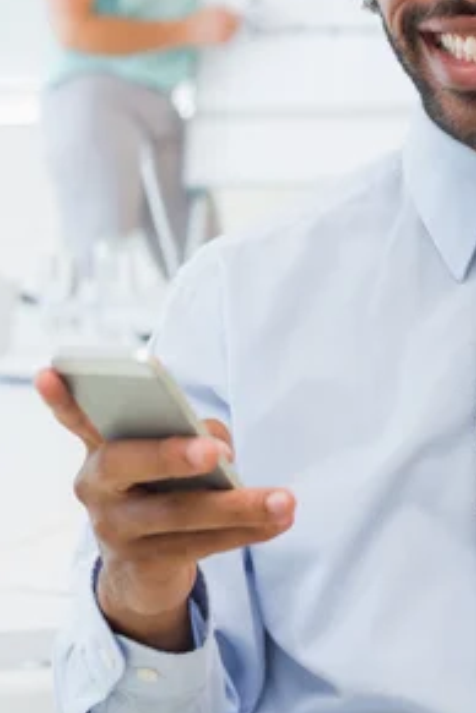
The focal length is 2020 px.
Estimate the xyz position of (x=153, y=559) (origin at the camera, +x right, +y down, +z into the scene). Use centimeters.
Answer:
(-4, 9, 93)

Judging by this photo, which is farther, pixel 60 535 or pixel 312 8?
pixel 312 8

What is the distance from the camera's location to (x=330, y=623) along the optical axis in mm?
1071

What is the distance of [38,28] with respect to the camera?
20.4 feet

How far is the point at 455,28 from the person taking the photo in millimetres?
1073

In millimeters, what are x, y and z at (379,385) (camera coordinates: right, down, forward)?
(77, 16, 1102)

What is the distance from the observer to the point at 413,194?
1.14 m

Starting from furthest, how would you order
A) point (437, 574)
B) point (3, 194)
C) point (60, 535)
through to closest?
point (3, 194) > point (60, 535) > point (437, 574)

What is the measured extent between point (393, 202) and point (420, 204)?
3 centimetres

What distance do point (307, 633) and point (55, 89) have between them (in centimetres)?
274

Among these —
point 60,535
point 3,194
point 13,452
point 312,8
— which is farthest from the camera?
point 3,194

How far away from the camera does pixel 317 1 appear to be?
3.71 metres

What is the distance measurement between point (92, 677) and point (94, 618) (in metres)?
0.04

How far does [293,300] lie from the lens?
3.67ft

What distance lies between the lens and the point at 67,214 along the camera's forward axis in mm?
3818

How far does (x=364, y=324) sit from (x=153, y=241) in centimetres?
292

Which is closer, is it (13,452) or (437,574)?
(437,574)

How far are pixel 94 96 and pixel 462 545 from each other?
271 centimetres

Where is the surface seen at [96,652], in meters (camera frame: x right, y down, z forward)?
(-0.07, 0.15, 1.02)

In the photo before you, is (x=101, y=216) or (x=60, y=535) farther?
(x=101, y=216)

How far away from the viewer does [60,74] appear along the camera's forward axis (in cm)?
367

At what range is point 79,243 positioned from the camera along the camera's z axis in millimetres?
3795

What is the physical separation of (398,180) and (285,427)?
168 millimetres
